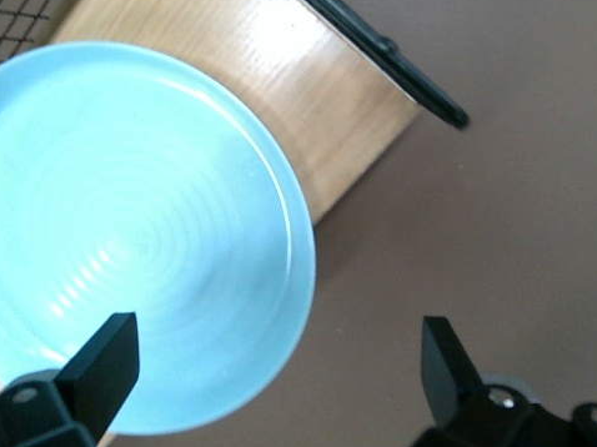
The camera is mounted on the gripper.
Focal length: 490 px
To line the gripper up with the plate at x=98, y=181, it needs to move 9.2 cm left.
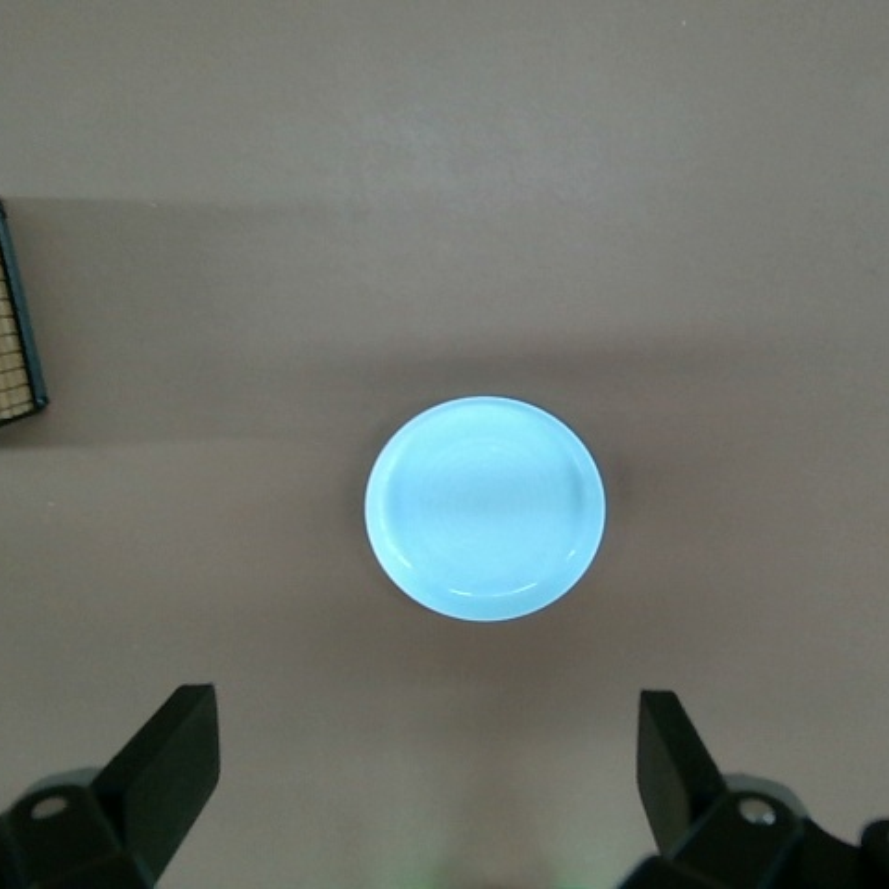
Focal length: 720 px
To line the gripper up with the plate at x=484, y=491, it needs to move 1.6 cm right.
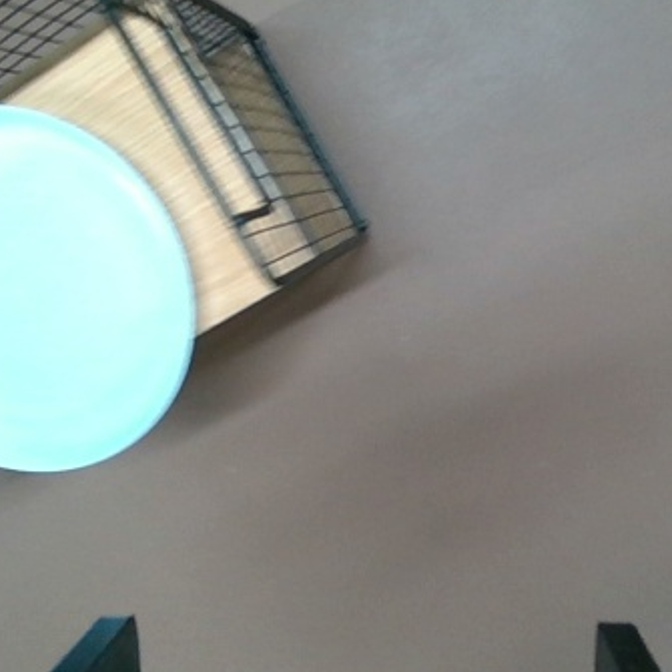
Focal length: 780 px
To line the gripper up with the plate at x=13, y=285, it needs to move 20.2 cm left.
